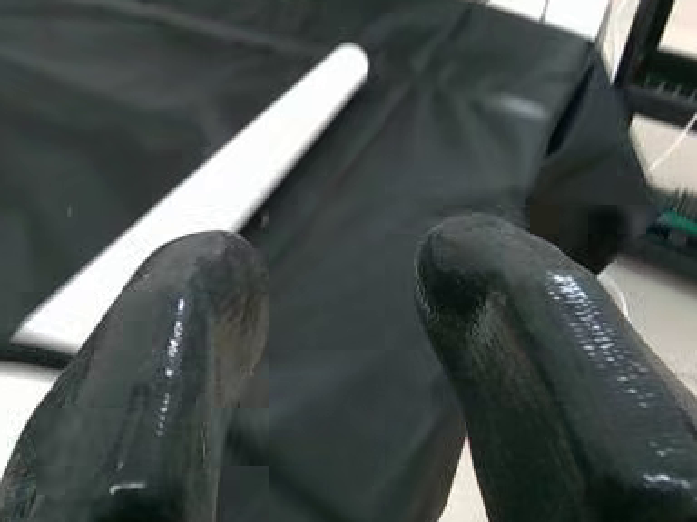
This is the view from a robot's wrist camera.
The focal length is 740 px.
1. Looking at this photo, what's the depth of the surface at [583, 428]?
64 millimeters
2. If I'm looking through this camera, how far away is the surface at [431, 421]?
268 millimeters
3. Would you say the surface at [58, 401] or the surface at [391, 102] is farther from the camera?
the surface at [391, 102]
